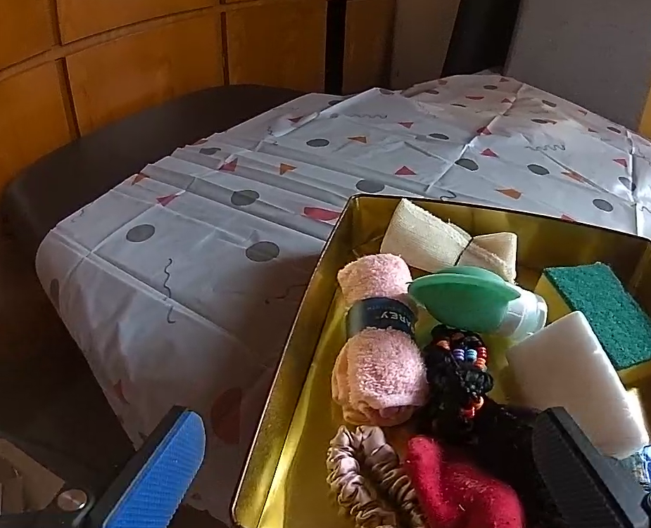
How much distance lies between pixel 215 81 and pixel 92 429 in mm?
824

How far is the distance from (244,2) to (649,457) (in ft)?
3.501

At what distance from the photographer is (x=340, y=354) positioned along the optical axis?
0.826ft

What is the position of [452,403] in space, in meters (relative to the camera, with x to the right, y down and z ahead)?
(0.066, 0.074, 0.213)

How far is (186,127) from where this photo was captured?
25.57 inches

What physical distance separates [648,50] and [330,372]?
1049mm

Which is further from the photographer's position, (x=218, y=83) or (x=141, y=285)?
(x=218, y=83)

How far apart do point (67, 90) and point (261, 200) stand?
0.510m

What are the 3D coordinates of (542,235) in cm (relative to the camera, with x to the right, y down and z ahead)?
(18.1, -2.5, 33.1)

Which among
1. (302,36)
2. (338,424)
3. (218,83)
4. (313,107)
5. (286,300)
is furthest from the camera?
(302,36)

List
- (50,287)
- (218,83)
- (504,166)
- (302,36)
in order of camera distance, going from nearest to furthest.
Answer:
(50,287)
(504,166)
(218,83)
(302,36)

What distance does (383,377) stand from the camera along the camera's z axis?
0.739 ft

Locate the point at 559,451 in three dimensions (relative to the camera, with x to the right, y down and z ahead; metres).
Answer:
(0.055, 0.044, 0.085)

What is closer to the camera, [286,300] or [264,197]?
[286,300]

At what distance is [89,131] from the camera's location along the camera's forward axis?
0.708 metres

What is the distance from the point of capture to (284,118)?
647mm

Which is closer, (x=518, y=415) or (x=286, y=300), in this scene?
(x=518, y=415)

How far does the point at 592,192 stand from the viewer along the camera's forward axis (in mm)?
467

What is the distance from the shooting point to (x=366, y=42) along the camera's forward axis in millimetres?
1259

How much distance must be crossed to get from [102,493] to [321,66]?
1.272m

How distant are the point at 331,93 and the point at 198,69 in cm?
50.1

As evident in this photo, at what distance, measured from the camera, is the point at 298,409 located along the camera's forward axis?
24.7cm

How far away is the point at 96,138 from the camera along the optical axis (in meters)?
0.655
